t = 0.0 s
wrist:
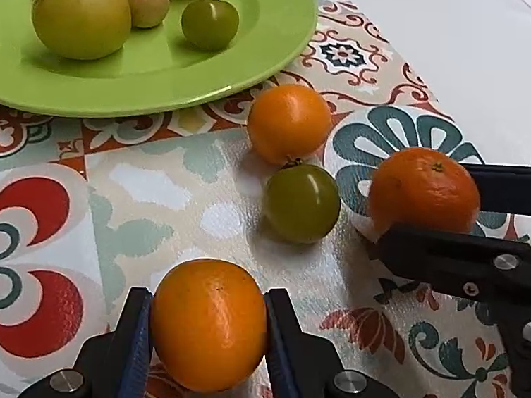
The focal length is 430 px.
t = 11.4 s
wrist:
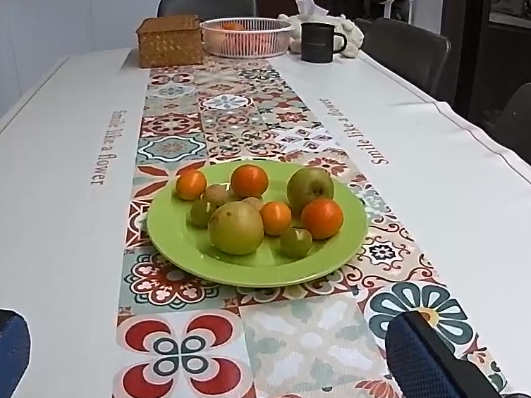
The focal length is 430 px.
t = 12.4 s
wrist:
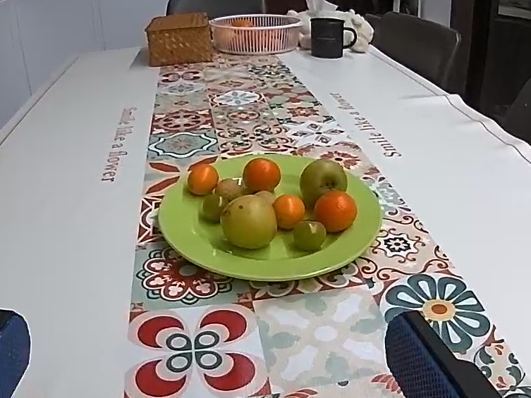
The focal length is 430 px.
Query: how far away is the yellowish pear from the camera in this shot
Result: Its depth is about 37.1 centimetres.
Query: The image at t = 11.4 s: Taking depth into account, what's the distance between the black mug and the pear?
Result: Looks like 80.7 centimetres.
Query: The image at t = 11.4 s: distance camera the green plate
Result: 36.9 centimetres or so.
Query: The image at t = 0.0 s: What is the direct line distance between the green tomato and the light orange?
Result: Estimated: 6.3 centimetres.
